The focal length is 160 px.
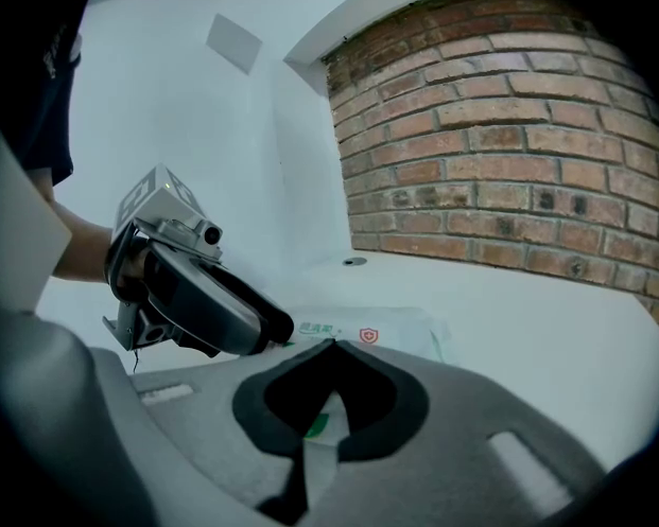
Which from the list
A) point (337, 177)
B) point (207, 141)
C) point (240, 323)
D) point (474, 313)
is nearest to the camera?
point (240, 323)

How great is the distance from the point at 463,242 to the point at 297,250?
0.420 metres

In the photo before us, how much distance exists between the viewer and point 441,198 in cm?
30.8

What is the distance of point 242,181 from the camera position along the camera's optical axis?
34.4 centimetres

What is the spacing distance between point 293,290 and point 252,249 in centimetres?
15.6

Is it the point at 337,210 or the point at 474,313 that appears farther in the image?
the point at 337,210

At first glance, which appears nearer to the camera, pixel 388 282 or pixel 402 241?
pixel 388 282

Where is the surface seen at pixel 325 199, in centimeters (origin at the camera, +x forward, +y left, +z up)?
(47.2, 1.3, 19.4)

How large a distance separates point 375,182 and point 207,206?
439mm

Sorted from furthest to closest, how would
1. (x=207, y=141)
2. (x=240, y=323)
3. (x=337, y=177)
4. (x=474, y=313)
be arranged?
(x=337, y=177), (x=207, y=141), (x=474, y=313), (x=240, y=323)

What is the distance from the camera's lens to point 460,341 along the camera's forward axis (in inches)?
5.93

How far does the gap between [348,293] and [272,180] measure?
0.334m

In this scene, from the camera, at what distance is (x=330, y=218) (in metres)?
0.495

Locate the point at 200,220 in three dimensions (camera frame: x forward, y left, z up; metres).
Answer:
(0.135, 0.131, 0.044)

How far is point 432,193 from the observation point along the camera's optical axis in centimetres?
31.9

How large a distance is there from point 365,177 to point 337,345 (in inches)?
18.19

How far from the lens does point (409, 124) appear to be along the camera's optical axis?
0.951 feet

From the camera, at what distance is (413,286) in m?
0.281

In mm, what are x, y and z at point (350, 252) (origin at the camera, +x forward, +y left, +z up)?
(524, -70, 35)

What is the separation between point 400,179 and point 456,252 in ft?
0.744

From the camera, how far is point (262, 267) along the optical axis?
0.406 metres

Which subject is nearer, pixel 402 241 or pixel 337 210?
pixel 402 241

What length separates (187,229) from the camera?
0.120 metres
